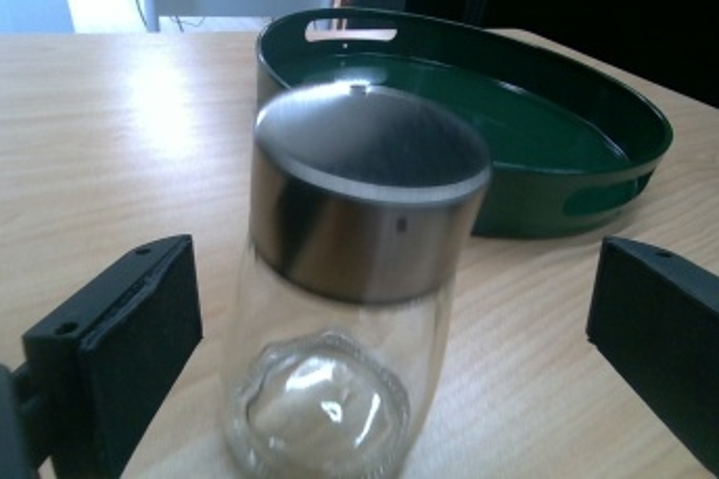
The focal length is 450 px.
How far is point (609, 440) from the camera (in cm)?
16.5
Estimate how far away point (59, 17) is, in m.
1.464
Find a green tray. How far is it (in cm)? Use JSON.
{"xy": [571, 128], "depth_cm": 41.1}
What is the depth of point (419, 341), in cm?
18.0
